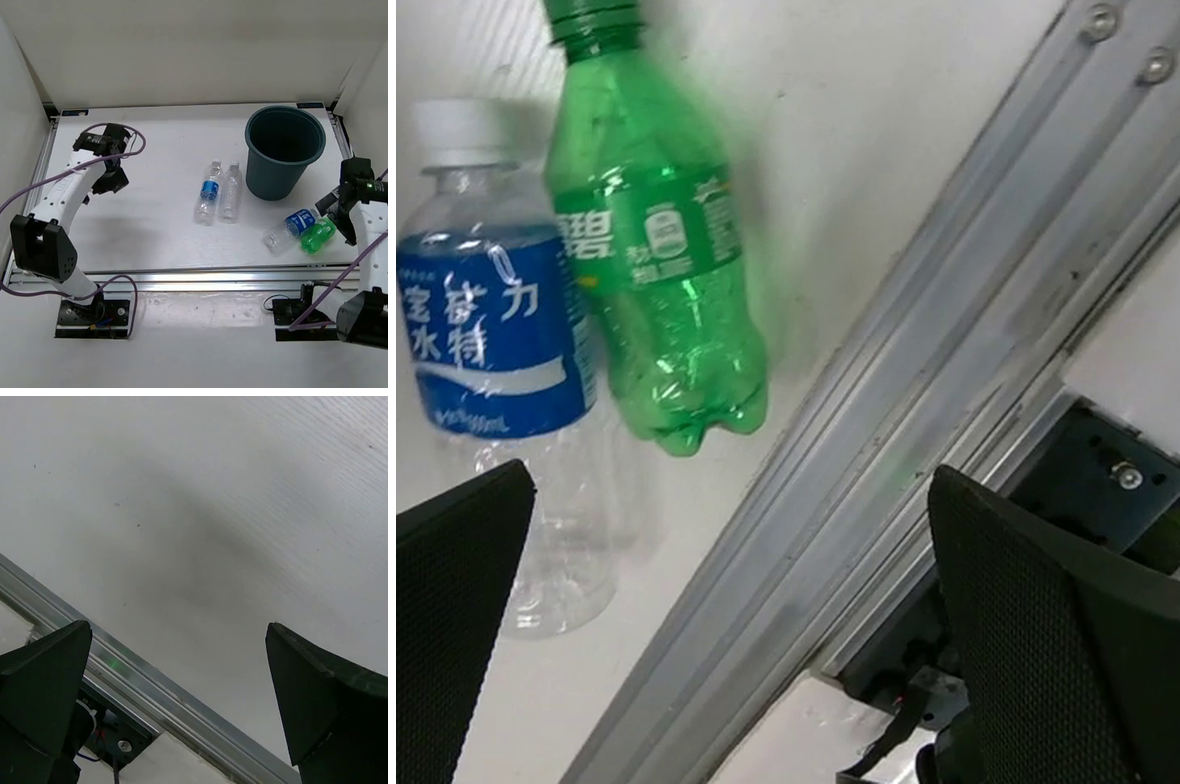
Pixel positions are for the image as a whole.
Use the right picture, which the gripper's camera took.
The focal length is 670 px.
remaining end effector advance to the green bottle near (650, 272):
0.09 m
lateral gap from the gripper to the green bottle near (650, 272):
0.03 m left
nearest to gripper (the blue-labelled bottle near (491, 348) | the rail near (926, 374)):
the blue-labelled bottle
